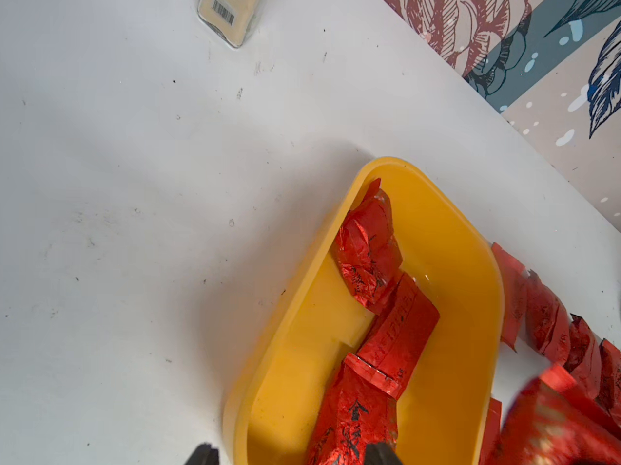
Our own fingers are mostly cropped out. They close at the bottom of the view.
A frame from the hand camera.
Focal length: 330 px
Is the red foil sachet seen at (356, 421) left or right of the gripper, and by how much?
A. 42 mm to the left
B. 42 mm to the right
B
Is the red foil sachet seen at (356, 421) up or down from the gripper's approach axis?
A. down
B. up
A
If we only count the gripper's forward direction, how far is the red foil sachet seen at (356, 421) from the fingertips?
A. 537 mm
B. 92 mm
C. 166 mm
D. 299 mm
B
